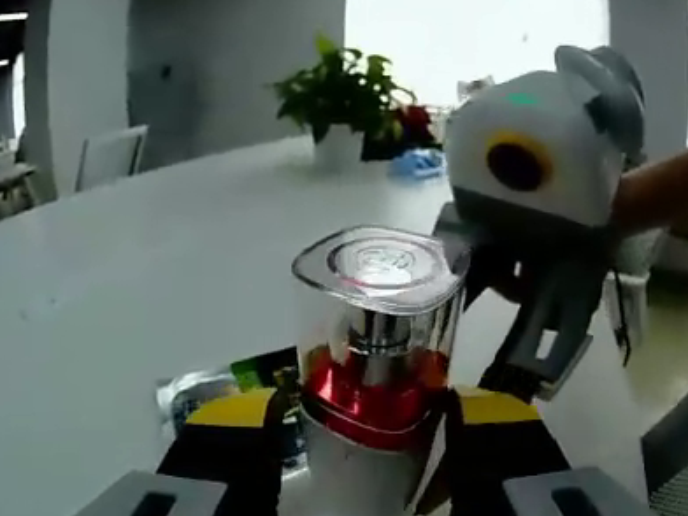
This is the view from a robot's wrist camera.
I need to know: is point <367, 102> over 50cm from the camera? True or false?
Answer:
True.
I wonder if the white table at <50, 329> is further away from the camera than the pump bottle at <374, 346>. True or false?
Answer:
True.
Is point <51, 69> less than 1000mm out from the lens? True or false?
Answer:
False.
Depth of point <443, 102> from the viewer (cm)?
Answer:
~210.1cm.
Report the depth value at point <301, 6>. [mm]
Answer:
~2073mm.
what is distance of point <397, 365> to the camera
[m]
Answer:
~0.083m.
